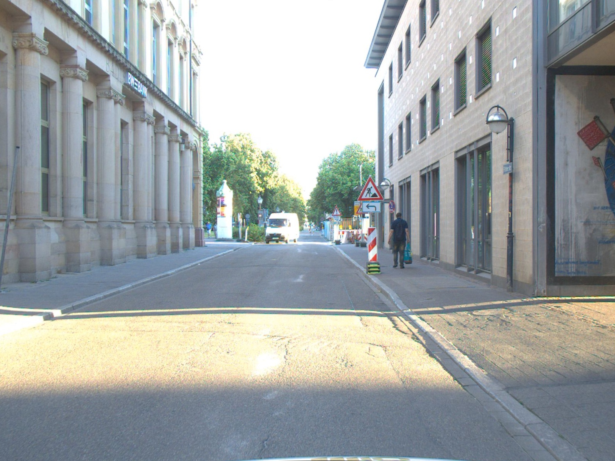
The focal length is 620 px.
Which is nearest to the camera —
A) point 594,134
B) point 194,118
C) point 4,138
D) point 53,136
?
point 594,134

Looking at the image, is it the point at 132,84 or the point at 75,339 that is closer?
the point at 75,339

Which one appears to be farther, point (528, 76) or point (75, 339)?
point (528, 76)

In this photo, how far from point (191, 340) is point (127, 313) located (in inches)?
138

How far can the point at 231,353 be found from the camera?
7576mm

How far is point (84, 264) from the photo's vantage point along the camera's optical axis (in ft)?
62.5

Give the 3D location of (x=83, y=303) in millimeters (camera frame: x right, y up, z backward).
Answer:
(-4626, -1435, -13024)

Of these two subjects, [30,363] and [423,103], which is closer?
[30,363]

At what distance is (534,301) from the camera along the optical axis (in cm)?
1131

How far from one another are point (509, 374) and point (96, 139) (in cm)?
1859

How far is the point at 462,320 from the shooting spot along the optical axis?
1004cm

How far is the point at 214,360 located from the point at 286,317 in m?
3.53

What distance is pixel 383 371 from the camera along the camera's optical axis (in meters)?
6.68

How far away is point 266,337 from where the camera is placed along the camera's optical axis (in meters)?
8.80

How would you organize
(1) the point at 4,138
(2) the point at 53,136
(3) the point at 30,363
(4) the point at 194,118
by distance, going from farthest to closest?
1. (4) the point at 194,118
2. (2) the point at 53,136
3. (1) the point at 4,138
4. (3) the point at 30,363

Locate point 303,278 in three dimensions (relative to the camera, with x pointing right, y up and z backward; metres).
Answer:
(-0.11, -1.34, -18.32)

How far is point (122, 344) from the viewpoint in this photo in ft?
27.7

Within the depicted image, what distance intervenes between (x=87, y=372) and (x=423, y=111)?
19741 millimetres

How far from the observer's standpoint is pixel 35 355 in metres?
7.81

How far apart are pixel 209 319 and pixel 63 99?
11555 millimetres

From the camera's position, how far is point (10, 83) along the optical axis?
51.5ft

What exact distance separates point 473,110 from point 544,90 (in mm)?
4607

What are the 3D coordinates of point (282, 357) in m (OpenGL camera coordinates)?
(-0.29, -1.43, -7.32)
